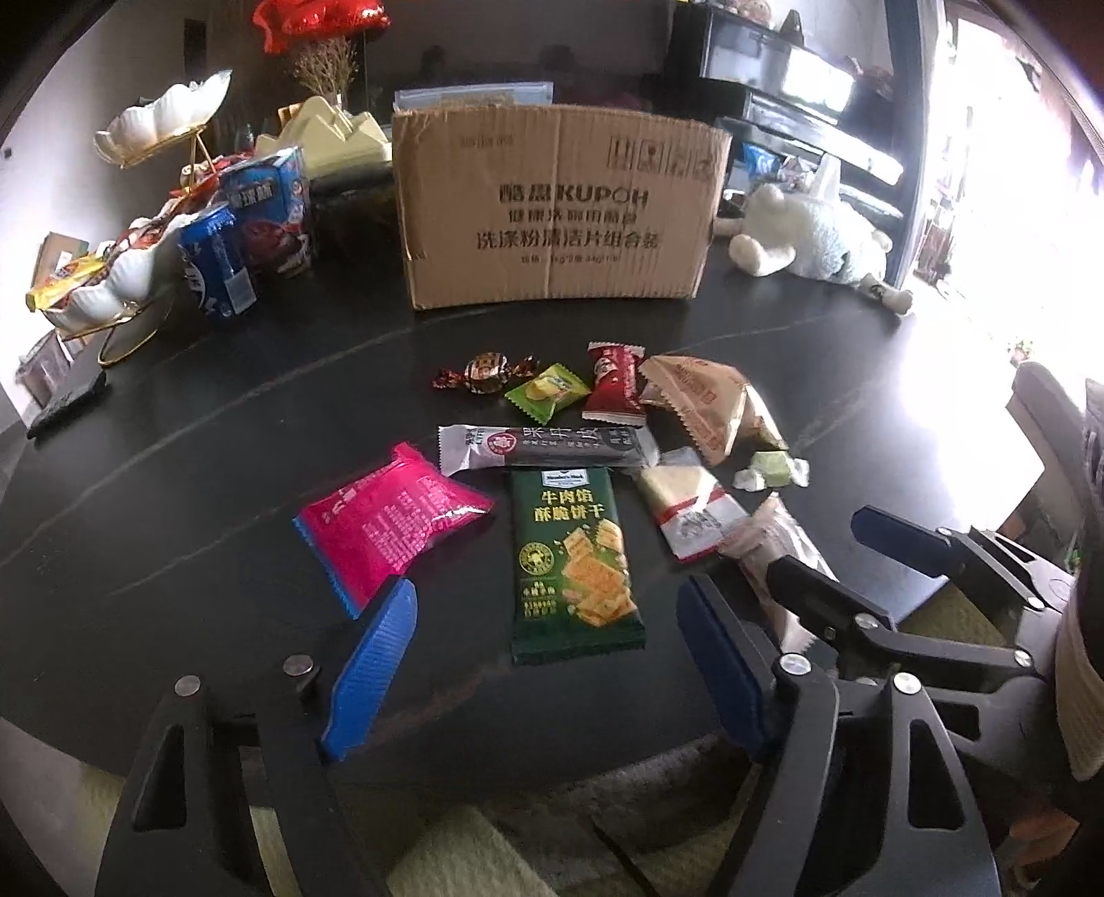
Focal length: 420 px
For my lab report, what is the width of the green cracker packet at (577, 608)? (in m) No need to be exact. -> 0.05 m
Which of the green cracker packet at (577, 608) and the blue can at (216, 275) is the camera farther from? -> The blue can
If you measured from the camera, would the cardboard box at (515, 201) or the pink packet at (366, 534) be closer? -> The pink packet
